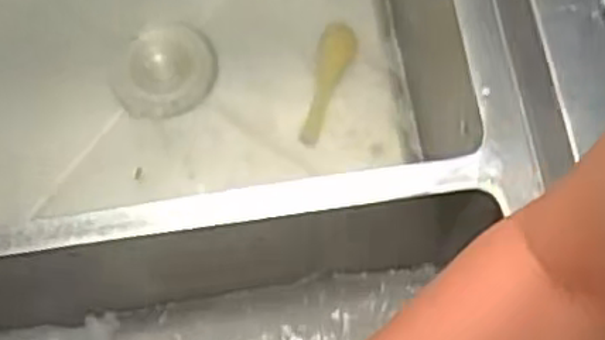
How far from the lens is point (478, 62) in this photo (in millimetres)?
630

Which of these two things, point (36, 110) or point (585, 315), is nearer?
point (585, 315)

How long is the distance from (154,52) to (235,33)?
0.087 meters

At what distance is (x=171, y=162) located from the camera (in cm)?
88.7

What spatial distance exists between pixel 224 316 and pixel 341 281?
114 mm

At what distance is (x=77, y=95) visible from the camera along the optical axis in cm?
92.6

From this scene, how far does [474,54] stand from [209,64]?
14.04 inches

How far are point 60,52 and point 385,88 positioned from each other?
0.343 meters

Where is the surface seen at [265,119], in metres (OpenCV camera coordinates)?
(-0.038, -0.052, 0.898)

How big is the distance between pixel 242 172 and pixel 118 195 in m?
0.125

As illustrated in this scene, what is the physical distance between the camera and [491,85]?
0.626 metres

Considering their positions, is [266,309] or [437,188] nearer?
[437,188]

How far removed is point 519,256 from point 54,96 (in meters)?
0.673

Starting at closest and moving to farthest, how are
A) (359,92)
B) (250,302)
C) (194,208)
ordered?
(194,208)
(250,302)
(359,92)

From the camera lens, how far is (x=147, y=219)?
1.966ft

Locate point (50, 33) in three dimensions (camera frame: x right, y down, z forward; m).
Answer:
(-0.265, -0.144, 0.932)

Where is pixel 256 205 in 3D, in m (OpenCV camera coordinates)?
(-0.031, 0.024, 0.600)

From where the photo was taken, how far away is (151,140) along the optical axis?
2.917ft

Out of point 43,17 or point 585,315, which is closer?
point 585,315

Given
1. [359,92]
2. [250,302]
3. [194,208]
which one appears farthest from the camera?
[359,92]

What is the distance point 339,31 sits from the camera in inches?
35.49

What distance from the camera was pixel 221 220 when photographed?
1.970 ft

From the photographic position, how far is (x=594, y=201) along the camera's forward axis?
0.354m
